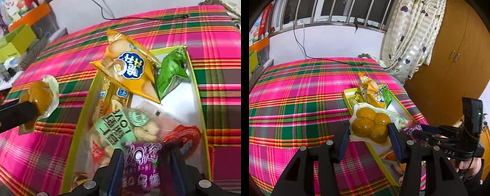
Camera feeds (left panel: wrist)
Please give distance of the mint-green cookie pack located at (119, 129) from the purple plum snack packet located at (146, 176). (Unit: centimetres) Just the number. 6.2
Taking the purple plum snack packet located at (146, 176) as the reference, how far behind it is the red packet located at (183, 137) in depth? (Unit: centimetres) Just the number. 3.5
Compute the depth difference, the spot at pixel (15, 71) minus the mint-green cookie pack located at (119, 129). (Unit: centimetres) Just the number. 54.0
